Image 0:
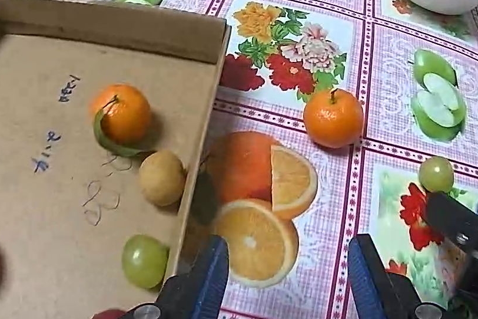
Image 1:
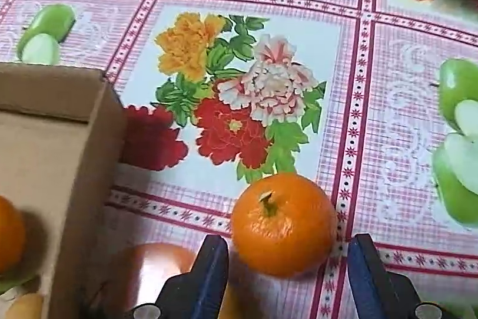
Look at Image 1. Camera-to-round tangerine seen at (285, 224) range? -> Roughly 10.9cm.
